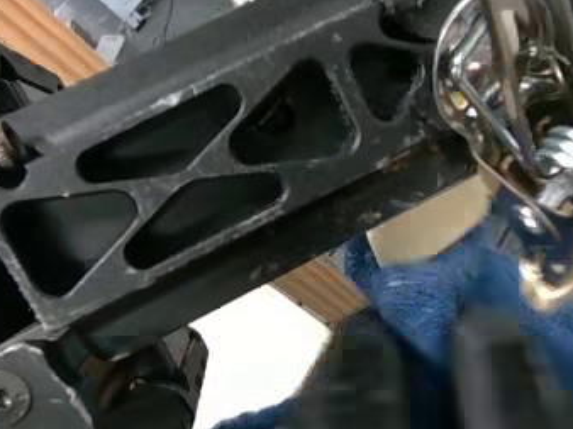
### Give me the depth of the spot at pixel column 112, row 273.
0.081 metres

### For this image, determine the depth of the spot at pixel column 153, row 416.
0.094 metres

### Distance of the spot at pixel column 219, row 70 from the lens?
0.076 metres

